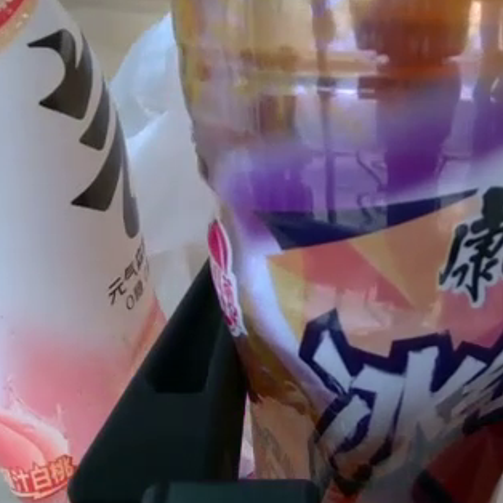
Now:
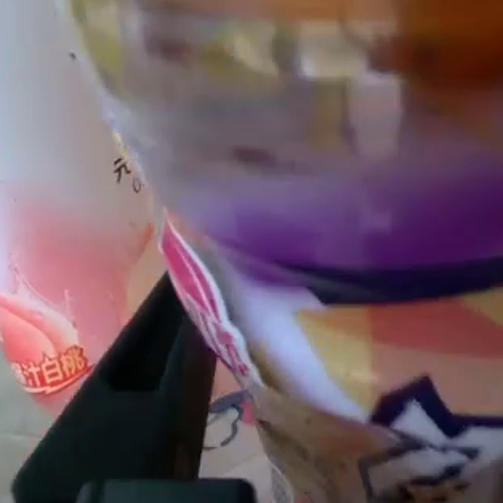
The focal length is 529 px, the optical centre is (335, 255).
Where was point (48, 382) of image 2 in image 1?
[37, 488]
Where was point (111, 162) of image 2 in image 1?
[106, 287]
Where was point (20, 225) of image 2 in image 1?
[16, 351]
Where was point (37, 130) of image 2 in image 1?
[36, 271]
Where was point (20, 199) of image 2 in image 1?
[17, 330]
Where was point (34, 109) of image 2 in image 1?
[34, 255]
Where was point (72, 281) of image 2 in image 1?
[65, 396]
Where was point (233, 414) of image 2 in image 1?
out of view
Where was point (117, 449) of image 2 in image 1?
on the gripper
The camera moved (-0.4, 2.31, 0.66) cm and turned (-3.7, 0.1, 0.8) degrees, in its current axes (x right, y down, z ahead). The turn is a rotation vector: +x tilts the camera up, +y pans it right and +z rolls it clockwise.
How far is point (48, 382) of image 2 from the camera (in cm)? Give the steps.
In image 1: (37, 488)
Lens distortion: small
Without the rotation = (37, 488) rotated by (3.7, -0.1, -0.8) degrees = (46, 452)
Shift in y = 452 - 382 = 70 px
Pixels from centre = 452 - 255 = 197 px
Depth = (focal length × move down - pixels from centre × move ahead) / shift = (529 × 2.31 - 197 × 0.66) / 70 = (1221.99 - 130.02) / 70 = 1091.97 / 70 = 15.6 cm
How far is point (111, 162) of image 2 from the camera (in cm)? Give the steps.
In image 1: (106, 287)
Lens distortion: small
Without the rotation = (106, 287) rotated by (3.7, -0.1, -0.8) degrees = (106, 256)
Shift in y = 256 - 162 = 94 px
Pixels from centre = 256 - 255 = 1 px
Depth = (focal length × move down - pixels from centre × move ahead) / shift = (529 × 2.31 - 1 × 0.66) / 94 = (1221.99 - 0.66) / 94 = 1221.33 / 94 = 13.0 cm
